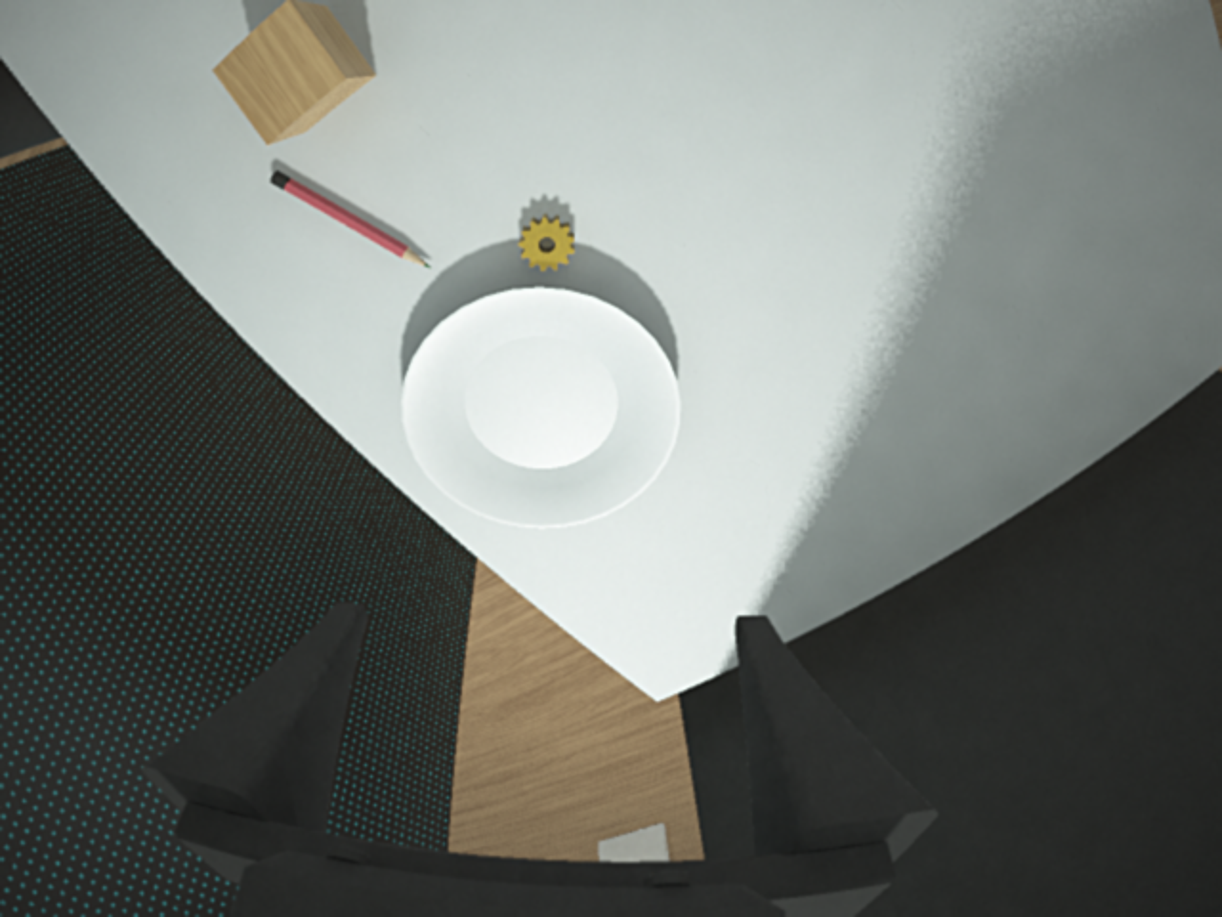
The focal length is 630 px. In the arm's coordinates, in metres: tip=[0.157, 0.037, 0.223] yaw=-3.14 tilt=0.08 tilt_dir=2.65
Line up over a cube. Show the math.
Cube: at (293, 69)
Where the gripper would land: (557, 213)
Error right in the picture ≈ -0.126 m
Error up in the picture ≈ 0.096 m
Picture right, in the arm's axes = (cos(yaw), sin(yaw)) = (cos(-3.14), sin(-3.14)) = (-1.000, -0.002)
Picture up, in the arm's axes = (-sin(yaw), cos(yaw)) = (0.002, -1.000)
Move = error right · picture right + error up · picture up = -0.126 · (-1.000, -0.002) + 0.096 · (0.002, -1.000) = (0.126, -0.096) m
New position = tip + move = (0.157, 0.037) + (0.126, -0.096) = (0.283, -0.059) m
Distance to move = √(0.126² + (-0.096)²) = 0.158 m
Lined up already (within 0.02 m)? 0.158 ≥ 0.02, so no
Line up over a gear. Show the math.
Gear: at (550, 253)
Where the gripper would land: (557, 213)
Error right in the picture ≈ -0.004 m
Error up in the picture ≈ -0.021 m
Picture right, in the arm's axes = (cos(yaw), sin(yaw)) = (cos(-3.14), sin(-3.14)) = (-1.000, -0.002)
Picture up, in the arm's axes = (-sin(yaw), cos(yaw)) = (0.002, -1.000)
Move = error right · picture right + error up · picture up = -0.004 · (-1.000, -0.002) + (-0.021) · (0.002, -1.000) = (0.004, 0.021) m
New position = tip + move = (0.157, 0.037) + (0.004, 0.021) = (0.161, 0.058) m
Distance to move = √(0.004² + 0.021²) = 0.021 m
Lined up already (within 0.02 m)? 0.021 ≥ 0.02, so no
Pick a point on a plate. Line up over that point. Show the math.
Plate: at (541, 407)
Where the gripper would land: (557, 213)
Error right in the picture ≈ -0.014 m
Error up in the picture ≈ -0.127 m
Picture right, in the arm's axes = (cos(yaw), sin(yaw)) = (cos(-3.14), sin(-3.14)) = (-1.000, -0.002)
Picture up, in the arm's axes = (-sin(yaw), cos(yaw)) = (0.002, -1.000)
Move = error right · picture right + error up · picture up = -0.014 · (-1.000, -0.002) + (-0.127) · (0.002, -1.000) = (0.014, 0.127) m
New position = tip + move = (0.157, 0.037) + (0.014, 0.127) = (0.171, 0.164) m
Distance to move = √(0.014² + 0.127²) = 0.128 m
Lined up already (within 0.02 m)? 0.128 ≥ 0.02, so no
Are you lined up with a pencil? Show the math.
Pencil: at (344, 216)
Where the gripper would land: (557, 213)
Error right in the picture ≈ -0.123 m
Error up in the picture ≈ 0.008 m
Picture right, in the arm's axes = (cos(yaw), sin(yaw)) = (cos(-3.14), sin(-3.14)) = (-1.000, -0.002)
Picture up, in the arm's axes = (-sin(yaw), cos(yaw)) = (0.002, -1.000)
Move = error right · picture right + error up · picture up = -0.123 · (-1.000, -0.002) + 0.008 · (0.002, -1.000) = (0.123, -0.008) m
New position = tip + move = (0.157, 0.037) + (0.123, -0.008) = (0.280, 0.029) m
Distance to move = √(0.123² + (-0.008)²) = 0.123 m
Lined up (within 0.02 m)? 0.123 ≥ 0.02, so no
